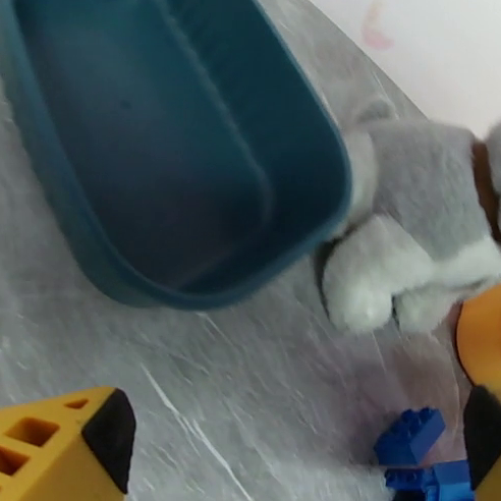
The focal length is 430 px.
**With pixel x growing to the right, is the plush dog's x-coordinate smaller or larger than the gripper's in the camera image?**
larger

**Is the small blue lego at [410, 437] closer to the image's right edge than to its left edge?**
yes

